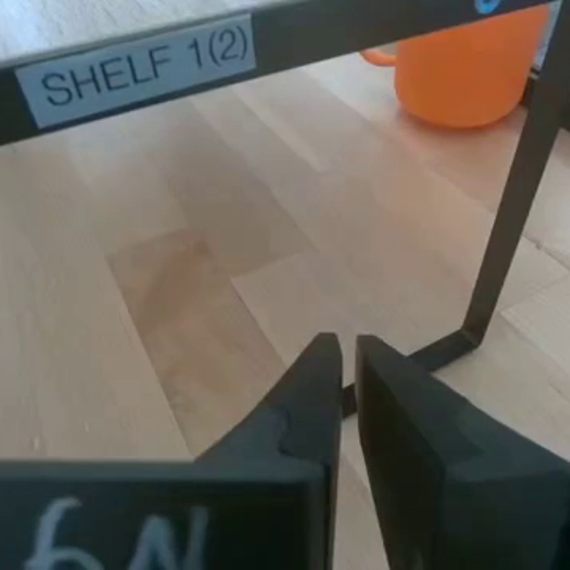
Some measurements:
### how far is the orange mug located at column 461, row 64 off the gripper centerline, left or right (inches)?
3.5 inches right

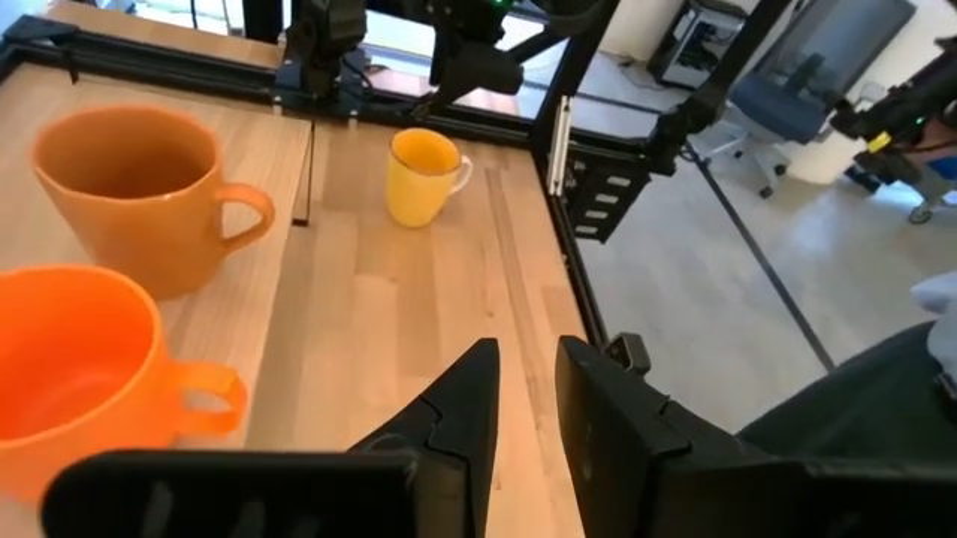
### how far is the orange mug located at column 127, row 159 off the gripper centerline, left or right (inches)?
9.4 inches left

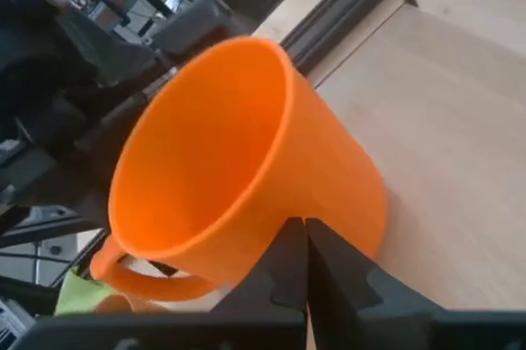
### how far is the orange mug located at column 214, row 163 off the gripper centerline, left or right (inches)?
1.6 inches left

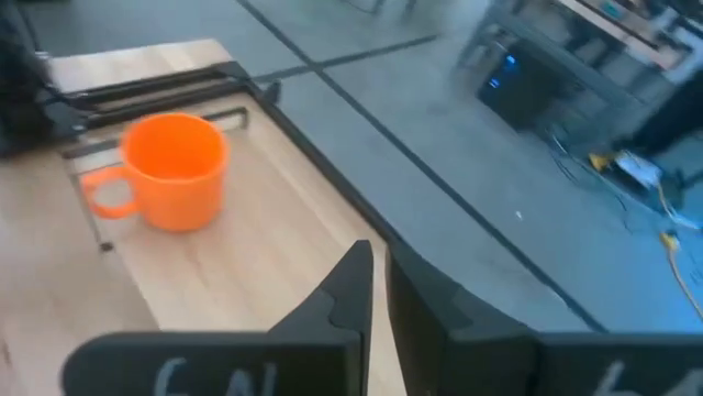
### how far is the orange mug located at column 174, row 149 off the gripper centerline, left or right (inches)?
7.4 inches left

